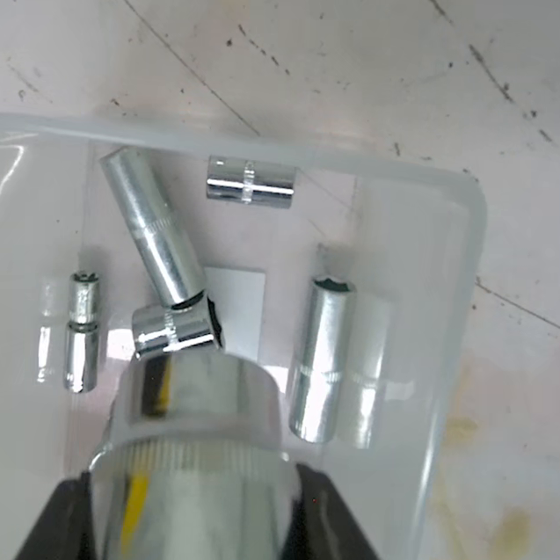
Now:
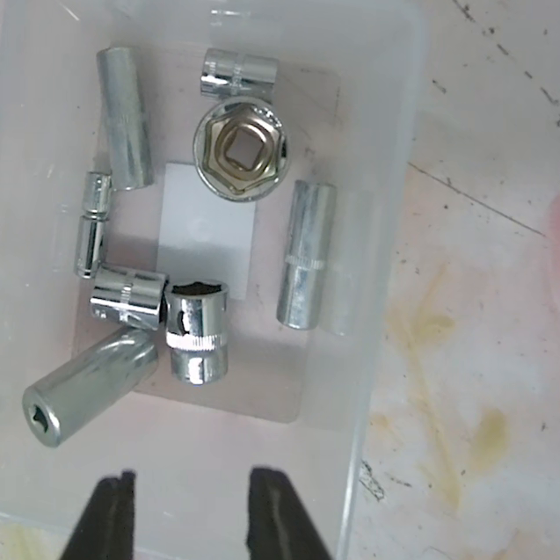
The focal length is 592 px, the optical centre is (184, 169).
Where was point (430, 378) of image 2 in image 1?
[450, 480]
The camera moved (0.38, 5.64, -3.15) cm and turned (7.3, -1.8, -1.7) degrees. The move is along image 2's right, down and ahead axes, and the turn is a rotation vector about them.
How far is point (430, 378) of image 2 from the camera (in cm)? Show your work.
In image 1: (450, 480)
Lens distortion: small, but non-square pixels can throw off triangulation
Depth by eye ~ 21.9 cm
